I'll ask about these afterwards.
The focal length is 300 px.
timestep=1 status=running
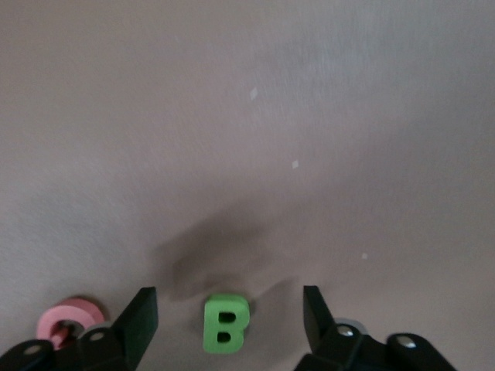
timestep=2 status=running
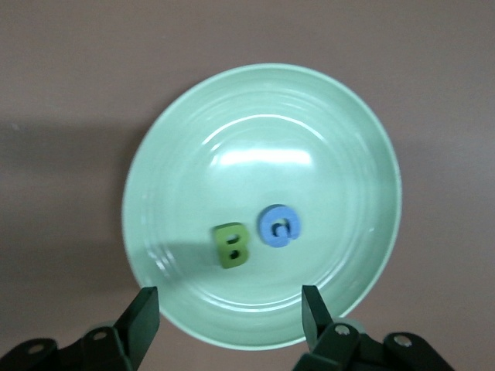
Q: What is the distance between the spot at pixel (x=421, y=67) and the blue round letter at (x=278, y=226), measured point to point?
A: 0.177 m.
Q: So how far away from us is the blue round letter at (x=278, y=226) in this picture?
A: 0.224 m.
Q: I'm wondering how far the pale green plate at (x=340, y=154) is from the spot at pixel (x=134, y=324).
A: 0.176 m.
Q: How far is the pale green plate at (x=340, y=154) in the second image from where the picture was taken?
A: 0.226 m.
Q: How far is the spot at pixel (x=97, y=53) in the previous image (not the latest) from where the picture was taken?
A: 0.147 m.
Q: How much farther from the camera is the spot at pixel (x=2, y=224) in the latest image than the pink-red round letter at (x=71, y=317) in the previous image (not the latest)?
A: 0.029 m.
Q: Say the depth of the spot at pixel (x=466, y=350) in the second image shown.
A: 0.300 m.
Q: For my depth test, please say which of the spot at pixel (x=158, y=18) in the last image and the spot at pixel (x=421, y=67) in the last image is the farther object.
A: The spot at pixel (x=421, y=67) in the last image.
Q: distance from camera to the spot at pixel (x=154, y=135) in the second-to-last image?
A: 0.154 m.
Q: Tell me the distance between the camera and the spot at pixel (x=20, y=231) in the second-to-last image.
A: 0.157 m.
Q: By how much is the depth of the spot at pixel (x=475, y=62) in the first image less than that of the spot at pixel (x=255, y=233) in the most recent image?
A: 0.065 m.
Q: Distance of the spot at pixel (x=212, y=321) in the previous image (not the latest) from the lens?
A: 0.162 m.
